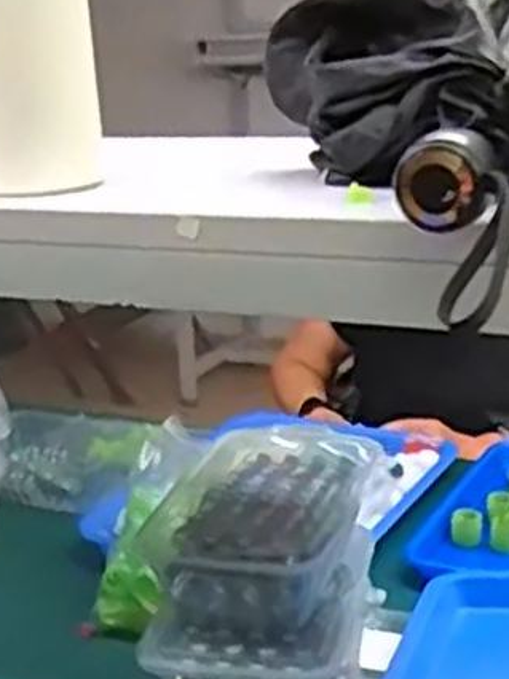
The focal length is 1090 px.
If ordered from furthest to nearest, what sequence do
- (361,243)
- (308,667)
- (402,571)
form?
(402,571), (308,667), (361,243)

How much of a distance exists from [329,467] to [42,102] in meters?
0.373

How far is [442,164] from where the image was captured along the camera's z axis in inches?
16.78

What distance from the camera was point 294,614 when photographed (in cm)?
72.8

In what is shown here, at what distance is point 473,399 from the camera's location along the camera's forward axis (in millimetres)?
1775

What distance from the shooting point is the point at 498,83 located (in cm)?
48.4

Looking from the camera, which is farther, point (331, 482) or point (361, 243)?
point (331, 482)

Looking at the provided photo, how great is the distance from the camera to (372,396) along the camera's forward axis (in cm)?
177.6

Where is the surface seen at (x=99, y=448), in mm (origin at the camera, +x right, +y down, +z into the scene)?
(-199, 142, 1407)

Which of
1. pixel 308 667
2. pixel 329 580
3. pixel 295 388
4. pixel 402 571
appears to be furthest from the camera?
pixel 295 388

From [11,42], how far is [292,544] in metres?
0.364

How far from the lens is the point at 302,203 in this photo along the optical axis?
55.6 centimetres

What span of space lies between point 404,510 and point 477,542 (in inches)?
3.21

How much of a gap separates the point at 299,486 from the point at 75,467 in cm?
54.9

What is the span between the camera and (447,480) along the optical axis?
1181 mm

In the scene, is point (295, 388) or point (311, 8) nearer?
point (311, 8)

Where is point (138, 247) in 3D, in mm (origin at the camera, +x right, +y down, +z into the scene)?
(-57, -44, 540)

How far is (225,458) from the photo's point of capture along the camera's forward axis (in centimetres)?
83.9

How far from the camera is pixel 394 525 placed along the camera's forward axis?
1097mm

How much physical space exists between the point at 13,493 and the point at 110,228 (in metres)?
0.799

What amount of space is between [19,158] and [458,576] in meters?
0.583

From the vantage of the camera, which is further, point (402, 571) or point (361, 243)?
point (402, 571)

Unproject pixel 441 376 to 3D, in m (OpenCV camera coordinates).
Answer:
(0.303, 0.062, 1.770)
